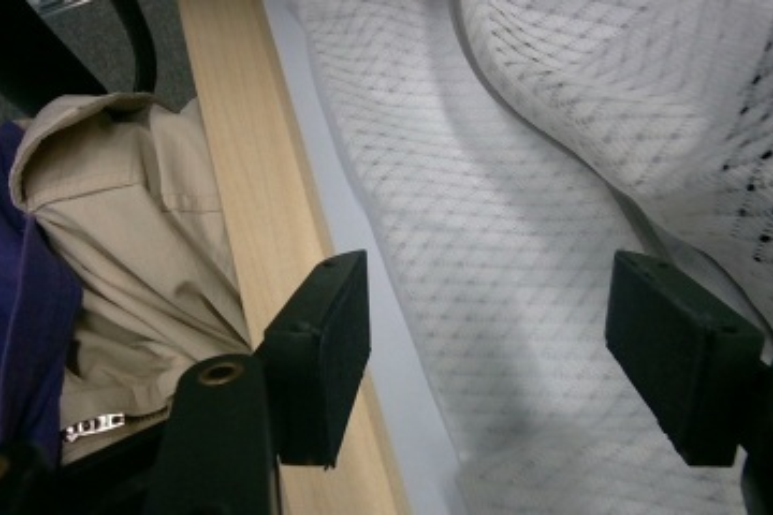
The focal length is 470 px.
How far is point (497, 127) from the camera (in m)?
0.171
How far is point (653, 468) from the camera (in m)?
0.137
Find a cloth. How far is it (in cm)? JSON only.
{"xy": [114, 183], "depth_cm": 21.9}
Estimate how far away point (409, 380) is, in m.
0.154
